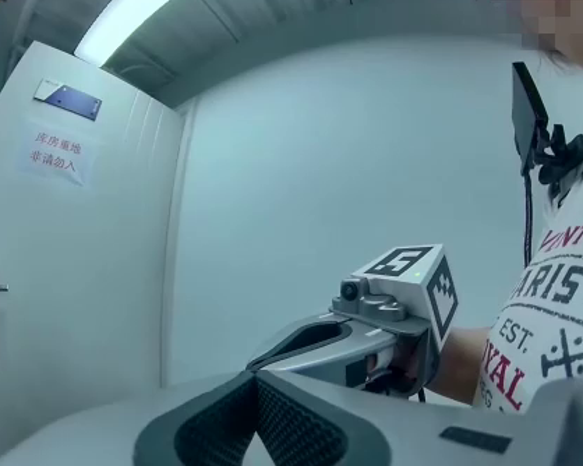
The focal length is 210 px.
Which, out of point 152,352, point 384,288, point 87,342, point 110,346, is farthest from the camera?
point 152,352

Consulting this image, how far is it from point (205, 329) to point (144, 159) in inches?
33.76

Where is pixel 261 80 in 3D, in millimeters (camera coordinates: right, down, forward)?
(-126, -796, 998)

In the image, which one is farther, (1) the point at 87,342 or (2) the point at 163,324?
(2) the point at 163,324

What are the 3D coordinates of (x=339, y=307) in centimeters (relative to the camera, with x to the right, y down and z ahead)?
(4.4, 6.4, 17.8)

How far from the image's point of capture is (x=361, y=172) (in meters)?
0.76

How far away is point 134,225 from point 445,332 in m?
1.06

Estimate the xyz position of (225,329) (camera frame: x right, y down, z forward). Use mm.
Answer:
(-265, 395, 770)

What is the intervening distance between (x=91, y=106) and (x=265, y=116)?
77.4 centimetres

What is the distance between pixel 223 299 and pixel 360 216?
61.1 centimetres

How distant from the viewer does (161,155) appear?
3.075 ft

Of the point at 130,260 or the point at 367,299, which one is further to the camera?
the point at 130,260

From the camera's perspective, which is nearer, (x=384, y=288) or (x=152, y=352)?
(x=384, y=288)

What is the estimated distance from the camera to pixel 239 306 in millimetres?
777

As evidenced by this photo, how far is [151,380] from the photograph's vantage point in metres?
0.74

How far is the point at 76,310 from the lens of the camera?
0.52 m

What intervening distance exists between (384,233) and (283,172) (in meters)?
0.44

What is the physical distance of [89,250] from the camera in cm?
60.6

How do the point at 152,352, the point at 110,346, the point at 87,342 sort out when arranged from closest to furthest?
the point at 87,342 < the point at 110,346 < the point at 152,352

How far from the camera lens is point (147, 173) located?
86.7cm

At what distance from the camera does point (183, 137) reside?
3.505 ft

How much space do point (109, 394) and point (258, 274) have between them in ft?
2.91

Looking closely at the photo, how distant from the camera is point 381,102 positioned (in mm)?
799
